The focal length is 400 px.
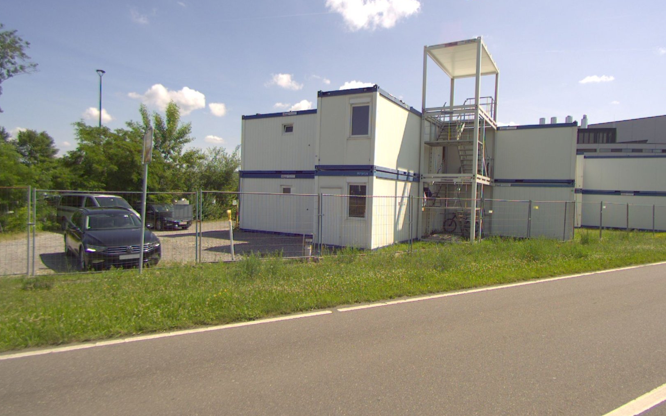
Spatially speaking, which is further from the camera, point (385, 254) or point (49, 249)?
point (49, 249)

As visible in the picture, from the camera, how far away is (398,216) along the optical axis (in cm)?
1655

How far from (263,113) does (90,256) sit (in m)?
11.5

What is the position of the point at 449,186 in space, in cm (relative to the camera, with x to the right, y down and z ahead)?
(643, -117, 2236)

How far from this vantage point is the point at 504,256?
981 cm

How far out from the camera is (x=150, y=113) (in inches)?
1142

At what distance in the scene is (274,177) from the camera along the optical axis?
1919 cm

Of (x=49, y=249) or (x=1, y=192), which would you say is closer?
(x=49, y=249)

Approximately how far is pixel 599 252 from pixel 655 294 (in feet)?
15.6

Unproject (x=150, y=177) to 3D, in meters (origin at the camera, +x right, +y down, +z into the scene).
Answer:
(-11.80, -1.94, 26.09)

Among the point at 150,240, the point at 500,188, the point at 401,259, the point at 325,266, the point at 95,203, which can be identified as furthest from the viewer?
the point at 500,188

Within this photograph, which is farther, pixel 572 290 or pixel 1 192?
pixel 1 192

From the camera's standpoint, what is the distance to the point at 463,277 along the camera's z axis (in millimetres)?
7738

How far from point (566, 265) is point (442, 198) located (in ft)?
32.4

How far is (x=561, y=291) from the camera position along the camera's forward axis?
6.97 meters

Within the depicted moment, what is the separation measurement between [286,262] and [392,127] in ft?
26.5

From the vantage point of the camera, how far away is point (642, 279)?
8.21 metres

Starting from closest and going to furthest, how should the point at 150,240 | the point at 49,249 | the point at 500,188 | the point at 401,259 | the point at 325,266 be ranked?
the point at 325,266 → the point at 401,259 → the point at 150,240 → the point at 49,249 → the point at 500,188

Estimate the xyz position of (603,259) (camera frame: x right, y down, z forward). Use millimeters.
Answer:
(6998, 1281, 10469)

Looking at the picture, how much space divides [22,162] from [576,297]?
24136 mm

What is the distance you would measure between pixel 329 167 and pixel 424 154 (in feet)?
19.5

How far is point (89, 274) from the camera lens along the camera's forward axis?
7.91 m

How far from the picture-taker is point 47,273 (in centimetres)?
872
